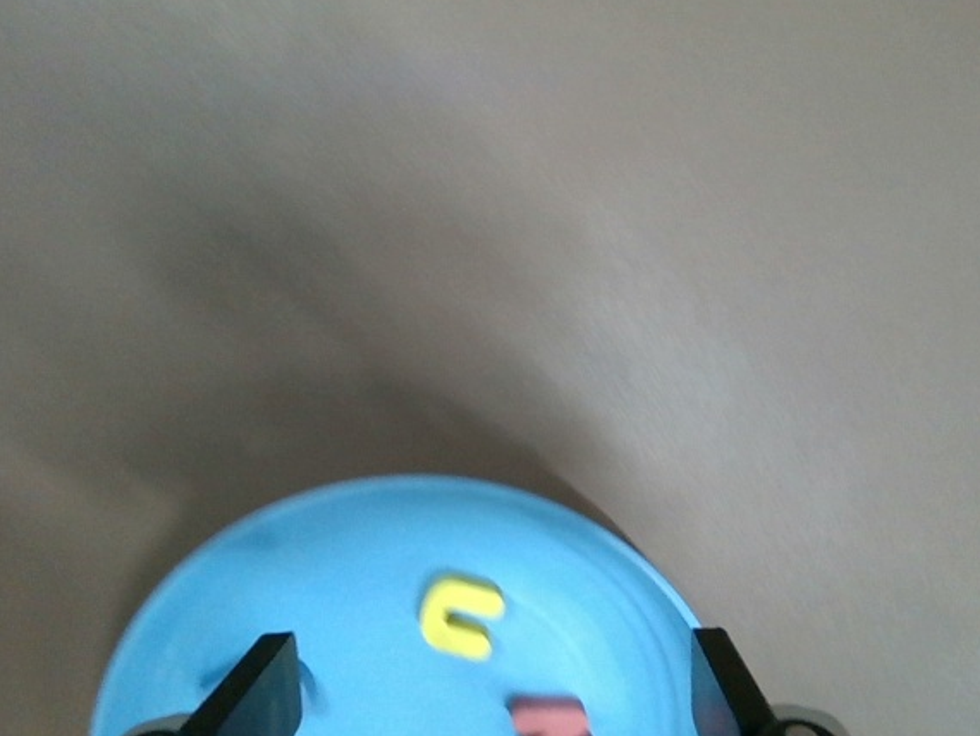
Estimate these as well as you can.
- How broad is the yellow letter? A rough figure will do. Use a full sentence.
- The breadth of the yellow letter is about 2 cm.
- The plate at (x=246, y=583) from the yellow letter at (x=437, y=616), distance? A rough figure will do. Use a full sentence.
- The straight-line distance between the plate and the yellow letter is 6 cm.
